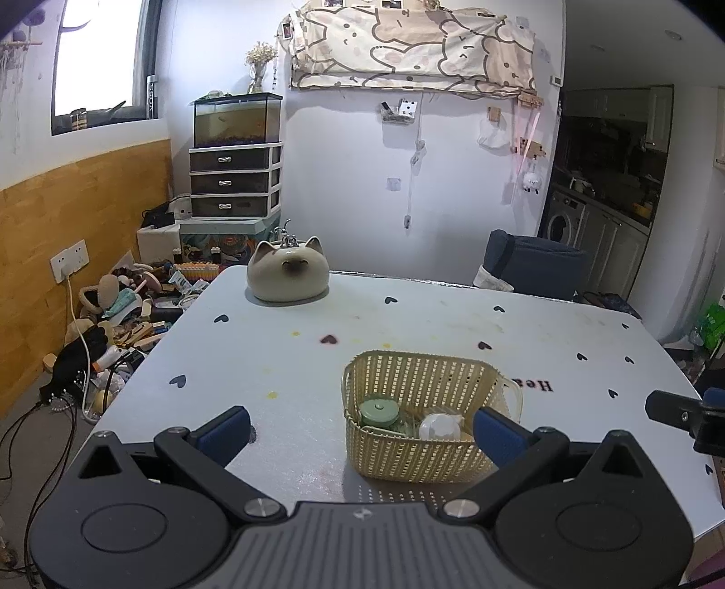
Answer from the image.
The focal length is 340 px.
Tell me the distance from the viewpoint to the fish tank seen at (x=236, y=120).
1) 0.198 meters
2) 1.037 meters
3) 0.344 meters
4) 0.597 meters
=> 2
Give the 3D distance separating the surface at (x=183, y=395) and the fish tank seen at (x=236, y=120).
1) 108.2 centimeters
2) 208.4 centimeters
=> 1
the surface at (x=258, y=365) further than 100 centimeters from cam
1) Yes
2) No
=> 2
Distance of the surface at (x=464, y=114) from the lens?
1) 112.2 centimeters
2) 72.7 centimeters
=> 1
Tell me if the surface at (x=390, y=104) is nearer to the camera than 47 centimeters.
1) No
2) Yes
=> 1
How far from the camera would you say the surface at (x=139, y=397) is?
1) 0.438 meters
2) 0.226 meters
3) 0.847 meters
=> 1
